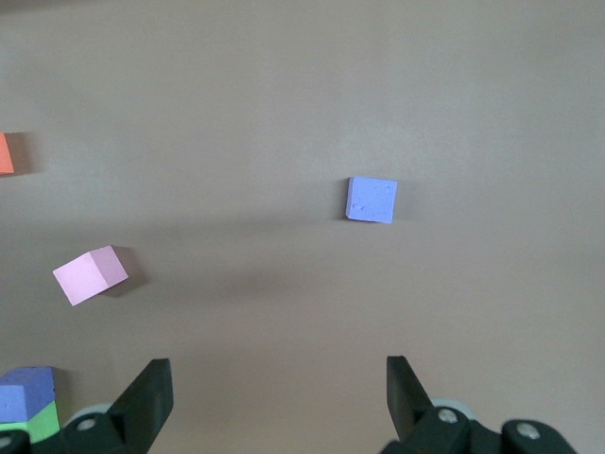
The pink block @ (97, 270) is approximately 5.7 centimetres in width.
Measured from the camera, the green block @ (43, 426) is 58.2 centimetres away.
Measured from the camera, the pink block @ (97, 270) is 52.4 centimetres away.
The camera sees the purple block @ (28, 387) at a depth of 55.4 centimetres.
